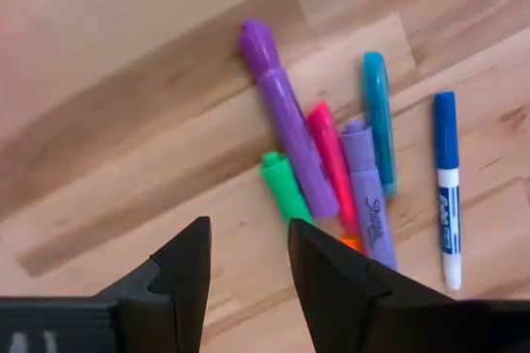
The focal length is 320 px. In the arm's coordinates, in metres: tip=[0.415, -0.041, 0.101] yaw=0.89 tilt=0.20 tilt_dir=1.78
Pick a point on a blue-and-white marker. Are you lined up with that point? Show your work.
Blue-and-white marker: pixel (445, 186)
Going straight down, the gripper lands at: (224, 181)
Offset right in the image ≈ 0.142 m
Offset up in the image ≈ -0.005 m
Image right, in the arm's axes = (cos(yaw), sin(yaw)) = (cos(0.89), sin(0.89)) = (0.629, 0.777)
Image up, in the arm's axes = (-sin(yaw), cos(yaw)) = (-0.777, 0.629)
Move = offset right × image right + offset up × image up = 0.142 × (0.629, 0.777) + (-0.005) × (-0.777, 0.629) = (0.093, 0.107) m
Target = tip + move = (0.415, -0.041) + (0.093, 0.107) = (0.508, 0.066) m
Length of the move = √(0.093² + 0.107²) = 0.142 m
Lined up (within 0.02 m)? 0.142 ≥ 0.02, so no
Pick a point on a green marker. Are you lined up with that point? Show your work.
Green marker: pixel (286, 186)
Going straight down, the gripper lands at: (224, 181)
Offset right in the image ≈ 0.035 m
Offset up in the image ≈ -0.001 m
Image right, in the arm's axes = (cos(yaw), sin(yaw)) = (cos(0.89), sin(0.89)) = (0.629, 0.777)
Image up, in the arm's axes = (-sin(yaw), cos(yaw)) = (-0.777, 0.629)
Move = offset right × image right + offset up × image up = 0.035 × (0.629, 0.777) + (-0.001) × (-0.777, 0.629) = (0.023, 0.027) m
Target = tip + move = (0.415, -0.041) + (0.023, 0.027) = (0.438, -0.014) m
Length of the move = √(0.023² + 0.027²) = 0.035 m
Lined up (within 0.02 m)? 0.035 ≥ 0.02, so no
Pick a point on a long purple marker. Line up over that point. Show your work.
Long purple marker: pixel (286, 117)
Going straight down, the gripper lands at: (224, 181)
Offset right in the image ≈ 0.033 m
Offset up in the image ≈ 0.040 m
Image right, in the arm's axes = (cos(yaw), sin(yaw)) = (cos(0.89), sin(0.89)) = (0.629, 0.777)
Image up, in the arm's axes = (-sin(yaw), cos(yaw)) = (-0.777, 0.629)
Move = offset right × image right + offset up × image up = 0.033 × (0.629, 0.777) + 0.040 × (-0.777, 0.629) = (-0.010, 0.051) m
Target = tip + move = (0.415, -0.041) + (-0.010, 0.051) = (0.405, 0.010) m
Length of the move = √((-0.010)² + 0.051²) = 0.052 m
Lined up before the move (within 0.02 m)? 0.052 ≥ 0.02, so no
